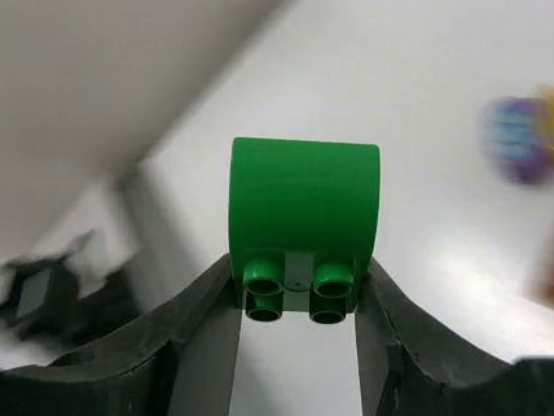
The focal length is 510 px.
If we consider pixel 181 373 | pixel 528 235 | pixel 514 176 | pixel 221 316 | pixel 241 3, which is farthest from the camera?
pixel 241 3

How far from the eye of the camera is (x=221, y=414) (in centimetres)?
11.9

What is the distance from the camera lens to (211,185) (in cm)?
60.7

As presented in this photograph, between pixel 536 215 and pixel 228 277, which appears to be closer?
pixel 228 277

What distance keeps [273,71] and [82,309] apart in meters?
0.35

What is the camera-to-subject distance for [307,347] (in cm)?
43.3

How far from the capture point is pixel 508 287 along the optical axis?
0.35 metres

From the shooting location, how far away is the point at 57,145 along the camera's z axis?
0.73 metres

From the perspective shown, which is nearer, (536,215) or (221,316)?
(221,316)

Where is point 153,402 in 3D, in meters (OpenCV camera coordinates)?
(-0.017, 0.027, 0.071)

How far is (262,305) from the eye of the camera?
12.5cm

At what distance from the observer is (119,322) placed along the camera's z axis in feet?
1.86

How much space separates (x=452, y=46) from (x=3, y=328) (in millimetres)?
483

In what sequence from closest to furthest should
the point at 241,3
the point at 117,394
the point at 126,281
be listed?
the point at 117,394 < the point at 126,281 < the point at 241,3

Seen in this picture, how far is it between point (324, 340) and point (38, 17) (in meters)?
0.52

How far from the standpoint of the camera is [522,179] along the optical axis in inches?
14.87

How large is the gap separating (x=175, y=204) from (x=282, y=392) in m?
0.29

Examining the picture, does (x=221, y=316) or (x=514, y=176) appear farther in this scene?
(x=514, y=176)

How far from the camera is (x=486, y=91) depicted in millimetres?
431

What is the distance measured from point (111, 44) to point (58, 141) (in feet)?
0.51

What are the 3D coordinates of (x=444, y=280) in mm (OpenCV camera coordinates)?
(129, 56, 383)

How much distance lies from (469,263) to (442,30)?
25.0 cm

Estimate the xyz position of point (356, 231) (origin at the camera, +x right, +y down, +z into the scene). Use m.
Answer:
(0.017, 0.005, 0.110)
